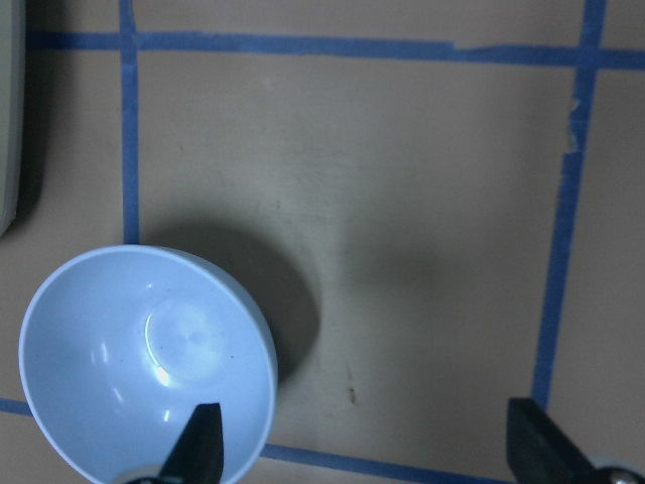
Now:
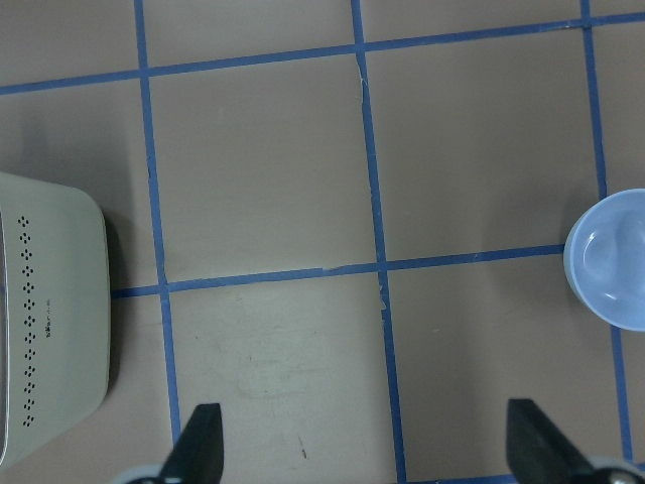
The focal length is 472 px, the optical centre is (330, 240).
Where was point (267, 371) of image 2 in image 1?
[305, 236]
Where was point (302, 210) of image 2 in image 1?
out of view
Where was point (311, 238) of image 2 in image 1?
out of view
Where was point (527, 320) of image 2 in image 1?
out of view
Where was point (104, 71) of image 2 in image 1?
out of view
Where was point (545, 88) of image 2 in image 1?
out of view
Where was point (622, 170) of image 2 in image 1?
out of view
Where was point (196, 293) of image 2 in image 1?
[188, 60]
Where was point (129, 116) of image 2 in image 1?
out of view
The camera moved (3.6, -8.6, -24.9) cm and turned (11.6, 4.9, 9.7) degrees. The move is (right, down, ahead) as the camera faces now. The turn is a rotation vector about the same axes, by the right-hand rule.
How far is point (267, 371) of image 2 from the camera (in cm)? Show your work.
Match in image 1: (305, 236)
Lens distortion: small
Corrected for the turn = (305, 236) rotated by (-11.6, -4.9, -9.7) degrees = (271, 341)
Shift in y = 341 − 371 = -30 px
Pixels from centre = 341 − 240 = 101 px
Depth = (focal length × move down − pixels from centre × move ahead) ÷ shift = (472 × (-8.6) − 101 × (-24.9)) ÷ (-30) = (-4059.2 − (-2514.9)) ÷ (-30) = -1544.3 ÷ (-30) = 51.5 cm
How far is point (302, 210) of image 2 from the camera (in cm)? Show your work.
Match in image 1: out of view, so can't triangulate
Estimated depth ≈ 49.9 cm
